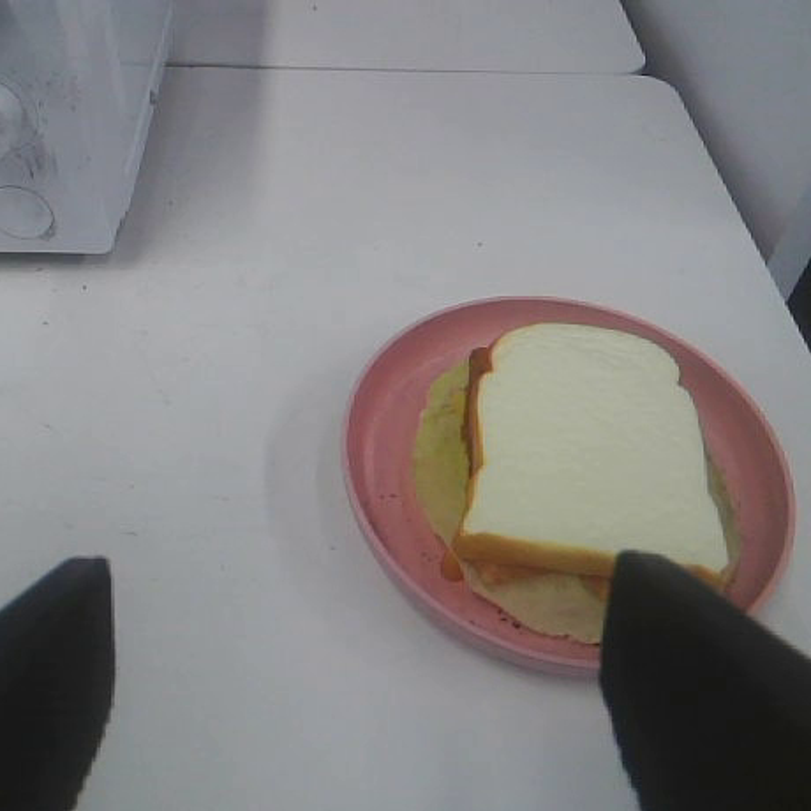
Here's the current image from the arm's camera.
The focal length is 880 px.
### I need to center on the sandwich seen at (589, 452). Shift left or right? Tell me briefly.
With the gripper as reference, the sandwich seen at (589, 452) sits to the right.

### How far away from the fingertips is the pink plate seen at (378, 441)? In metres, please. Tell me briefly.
Right now, the pink plate seen at (378, 441) is 0.313 m from the gripper tips.

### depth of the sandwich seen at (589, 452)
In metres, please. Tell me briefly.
The distance between the lens and the sandwich seen at (589, 452) is 0.382 m.

